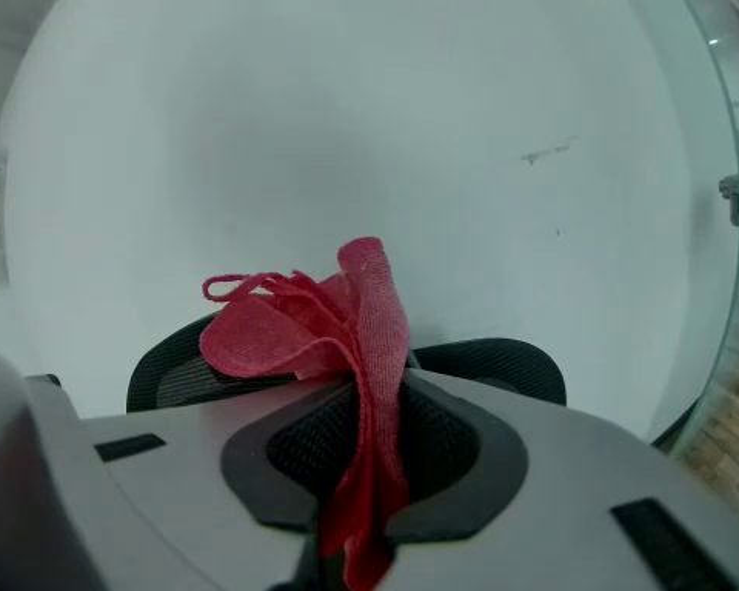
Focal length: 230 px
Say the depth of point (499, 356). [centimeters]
20.2

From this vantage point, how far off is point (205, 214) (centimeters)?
26.3

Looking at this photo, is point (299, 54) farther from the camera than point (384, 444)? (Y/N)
Y.

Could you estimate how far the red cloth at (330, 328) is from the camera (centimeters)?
10.6

